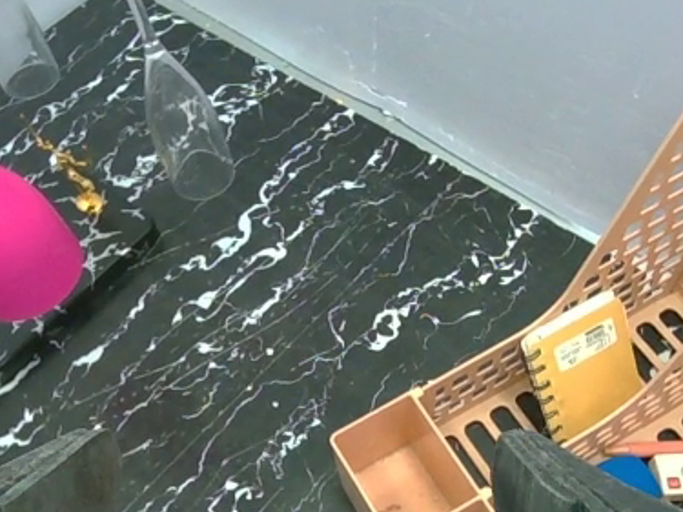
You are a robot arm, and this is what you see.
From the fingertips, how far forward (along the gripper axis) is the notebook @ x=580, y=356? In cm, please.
23.5cm or so.
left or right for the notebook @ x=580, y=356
I'm going with right.
